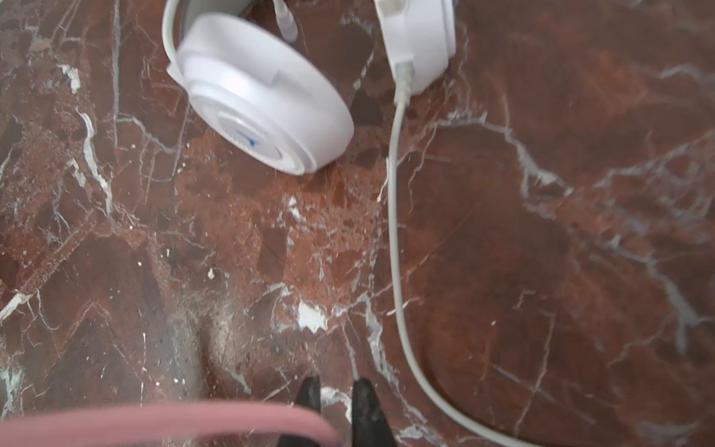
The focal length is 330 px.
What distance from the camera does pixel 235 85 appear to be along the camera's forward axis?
0.454 feet

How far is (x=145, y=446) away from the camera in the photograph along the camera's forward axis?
210 millimetres

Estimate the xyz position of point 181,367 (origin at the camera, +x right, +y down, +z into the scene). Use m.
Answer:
(-0.116, 0.087, 0.216)

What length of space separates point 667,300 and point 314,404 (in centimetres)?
17.3

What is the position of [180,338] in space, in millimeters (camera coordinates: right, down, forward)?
(-120, 72, 221)

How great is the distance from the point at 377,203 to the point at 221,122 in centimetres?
10.1

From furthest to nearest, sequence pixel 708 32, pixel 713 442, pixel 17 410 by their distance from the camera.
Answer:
pixel 17 410
pixel 708 32
pixel 713 442

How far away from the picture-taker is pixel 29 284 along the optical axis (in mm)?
263

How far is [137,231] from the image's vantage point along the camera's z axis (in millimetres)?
248

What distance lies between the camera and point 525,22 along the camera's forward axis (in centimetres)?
21.1

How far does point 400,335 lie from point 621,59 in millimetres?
190

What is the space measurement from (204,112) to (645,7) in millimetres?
254

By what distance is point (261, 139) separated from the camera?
16.8 centimetres

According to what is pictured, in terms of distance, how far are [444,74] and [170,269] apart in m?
0.227

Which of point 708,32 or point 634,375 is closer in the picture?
point 634,375

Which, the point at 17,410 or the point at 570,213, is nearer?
the point at 570,213

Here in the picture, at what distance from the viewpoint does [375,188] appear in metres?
0.211

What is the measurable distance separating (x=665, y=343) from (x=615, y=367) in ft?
0.075

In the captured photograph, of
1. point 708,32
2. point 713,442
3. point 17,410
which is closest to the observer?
point 713,442

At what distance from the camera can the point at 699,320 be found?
0.536ft

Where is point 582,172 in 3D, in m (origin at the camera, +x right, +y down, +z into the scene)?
(0.119, -0.026, 0.186)

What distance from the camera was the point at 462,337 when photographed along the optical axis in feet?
0.600

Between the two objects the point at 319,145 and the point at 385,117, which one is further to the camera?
the point at 385,117
